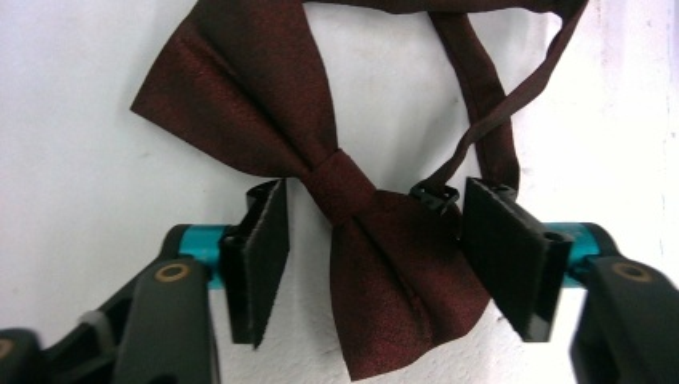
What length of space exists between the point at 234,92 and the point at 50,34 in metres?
0.06

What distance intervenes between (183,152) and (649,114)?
0.622 ft

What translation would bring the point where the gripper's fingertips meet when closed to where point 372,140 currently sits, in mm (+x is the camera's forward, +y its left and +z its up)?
(10, -3, 25)

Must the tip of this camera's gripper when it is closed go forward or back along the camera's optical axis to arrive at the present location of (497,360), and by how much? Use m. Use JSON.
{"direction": "forward", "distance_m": 0.019}

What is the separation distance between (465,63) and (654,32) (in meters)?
0.10

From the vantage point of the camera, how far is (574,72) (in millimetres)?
142

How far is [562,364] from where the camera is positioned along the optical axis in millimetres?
132

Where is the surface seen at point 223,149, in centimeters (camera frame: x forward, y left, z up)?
(9.4, 3.1, 1.1)

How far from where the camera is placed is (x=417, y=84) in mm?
126

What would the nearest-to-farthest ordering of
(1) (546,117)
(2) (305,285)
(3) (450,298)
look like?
(3) (450,298) → (2) (305,285) → (1) (546,117)

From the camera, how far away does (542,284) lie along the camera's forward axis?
63 mm

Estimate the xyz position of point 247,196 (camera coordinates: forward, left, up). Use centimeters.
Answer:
(8.7, 2.3, -0.1)

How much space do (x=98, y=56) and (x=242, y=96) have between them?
0.05 m

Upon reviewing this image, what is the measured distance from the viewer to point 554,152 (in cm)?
13.9

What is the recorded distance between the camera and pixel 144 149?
10.6 centimetres

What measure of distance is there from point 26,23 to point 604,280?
0.511 feet

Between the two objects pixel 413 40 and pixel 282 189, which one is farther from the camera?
pixel 413 40

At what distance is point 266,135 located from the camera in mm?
92

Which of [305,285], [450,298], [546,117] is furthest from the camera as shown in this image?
[546,117]

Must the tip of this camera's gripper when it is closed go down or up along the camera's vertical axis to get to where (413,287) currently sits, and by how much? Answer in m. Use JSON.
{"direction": "down", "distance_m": 0.018}

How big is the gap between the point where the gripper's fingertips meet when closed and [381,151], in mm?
24

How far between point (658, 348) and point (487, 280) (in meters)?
0.04

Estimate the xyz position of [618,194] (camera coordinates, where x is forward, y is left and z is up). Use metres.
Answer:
(0.146, -0.118, -0.001)

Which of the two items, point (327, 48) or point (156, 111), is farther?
point (327, 48)

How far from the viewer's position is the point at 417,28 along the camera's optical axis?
0.13 meters

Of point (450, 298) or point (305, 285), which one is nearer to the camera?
point (450, 298)

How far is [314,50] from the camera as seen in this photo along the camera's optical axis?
3.79 inches
